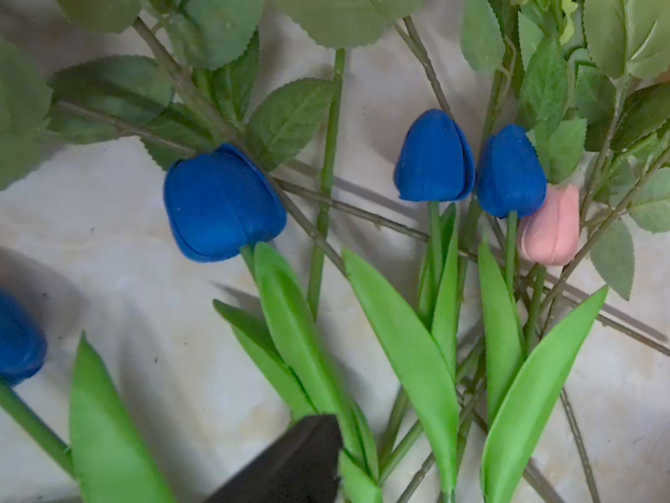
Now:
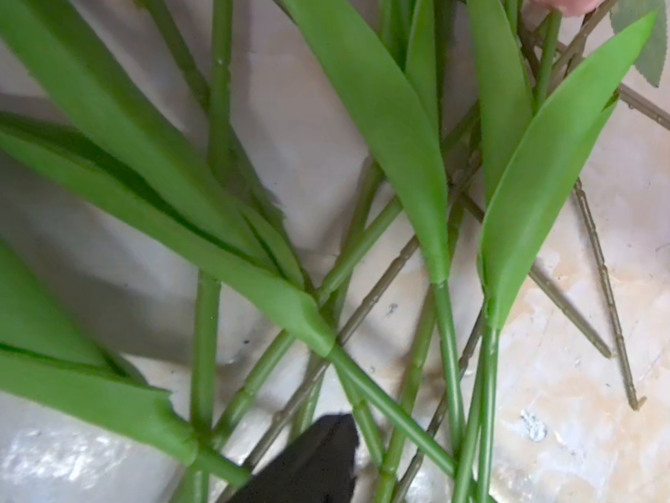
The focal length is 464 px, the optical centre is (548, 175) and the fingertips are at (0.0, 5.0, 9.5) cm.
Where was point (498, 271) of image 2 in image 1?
[495, 483]
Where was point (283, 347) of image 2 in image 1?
out of view
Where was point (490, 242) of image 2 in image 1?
[490, 459]
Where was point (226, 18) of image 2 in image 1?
[315, 290]
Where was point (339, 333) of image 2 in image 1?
out of view
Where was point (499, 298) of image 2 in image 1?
out of view
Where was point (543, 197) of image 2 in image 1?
[531, 421]
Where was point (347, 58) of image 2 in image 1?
[393, 330]
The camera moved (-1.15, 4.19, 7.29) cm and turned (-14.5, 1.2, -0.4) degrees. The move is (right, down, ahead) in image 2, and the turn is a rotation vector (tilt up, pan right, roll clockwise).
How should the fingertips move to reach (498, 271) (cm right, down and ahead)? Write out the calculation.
In image 1: (495, 483)
Lens distortion: small, but non-square pixels can throw off triangulation
Depth ~ 15.8 cm
Right of the camera ~ -1.7 cm
Down from the camera ~ 3.1 cm
Offset = (right, down, depth) - fingertips = (-1.7, 3.1, 15.8) - (0.0, 5.0, 9.5) = (-1.7, -1.9, 6.3) cm
If I closed now, would that point be between the fingertips? no
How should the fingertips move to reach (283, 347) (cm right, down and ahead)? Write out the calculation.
In image 1: out of view, so can't triangulate
Depth ~ 14.9 cm
Right of the camera ~ -8.5 cm
Down from the camera ~ 5.2 cm
Offset = (right, down, depth) - fingertips = (-8.5, 5.2, 14.9) - (0.0, 5.0, 9.5) = (-8.5, 0.2, 5.4) cm
If I closed now, would that point be between the fingertips? no
